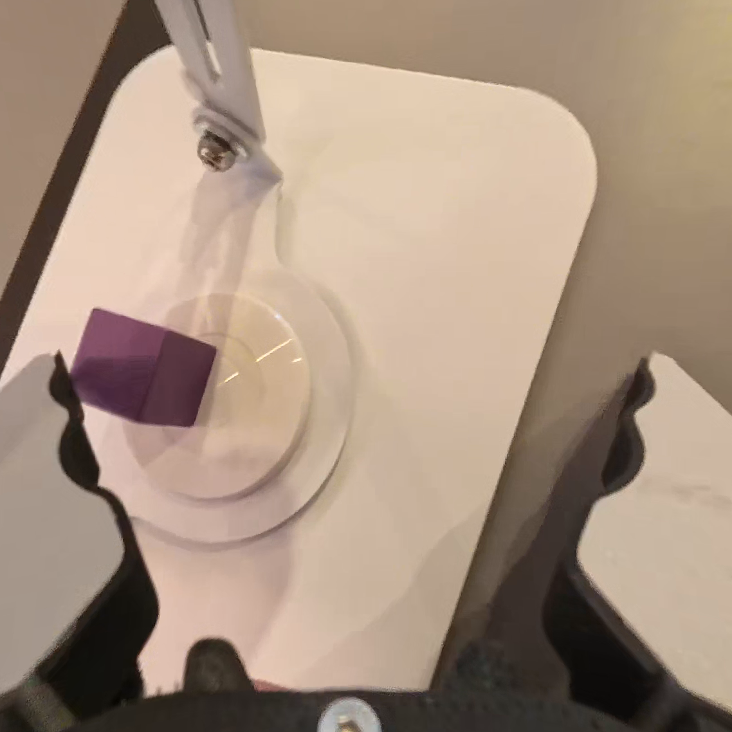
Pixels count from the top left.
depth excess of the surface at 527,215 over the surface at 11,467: 65 millimetres
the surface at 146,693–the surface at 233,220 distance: 144 millimetres
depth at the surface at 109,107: 188 millimetres
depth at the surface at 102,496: 78 millimetres
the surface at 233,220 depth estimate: 162 millimetres
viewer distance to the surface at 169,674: 149 millimetres
